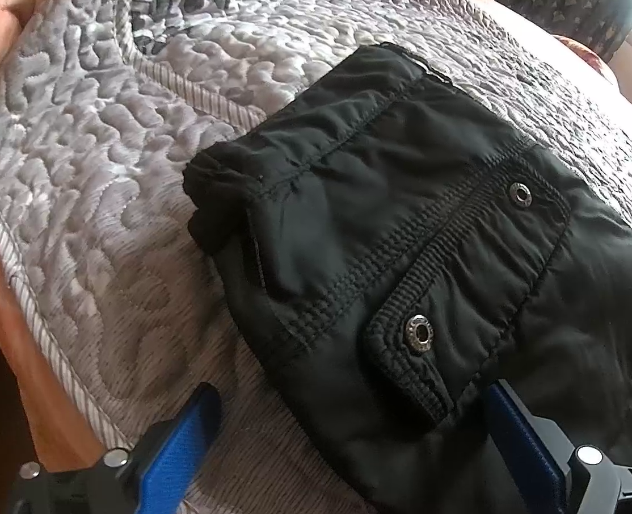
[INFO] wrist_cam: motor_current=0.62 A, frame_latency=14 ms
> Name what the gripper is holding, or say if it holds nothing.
Nothing; the jaws are open
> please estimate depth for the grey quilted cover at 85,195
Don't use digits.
Fourteen centimetres.
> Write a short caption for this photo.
Dark garment on a quilted cover
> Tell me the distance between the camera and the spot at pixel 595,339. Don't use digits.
Eleven centimetres.
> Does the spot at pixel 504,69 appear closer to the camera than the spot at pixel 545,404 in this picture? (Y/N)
N.
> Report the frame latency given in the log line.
14 ms
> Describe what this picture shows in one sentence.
A black garment with a flap and two metal snaps lies on a grey quilted cover, with two blue-padded gripper fingers at the bottom of the view.
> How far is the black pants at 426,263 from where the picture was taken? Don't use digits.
Eleven centimetres.
